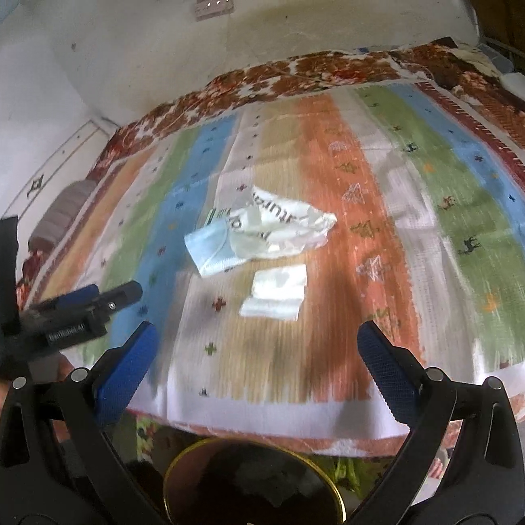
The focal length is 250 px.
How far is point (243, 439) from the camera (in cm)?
23.0
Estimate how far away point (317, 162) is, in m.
0.416
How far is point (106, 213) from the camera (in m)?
0.654
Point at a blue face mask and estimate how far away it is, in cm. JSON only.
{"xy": [211, 252], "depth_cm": 33.8}
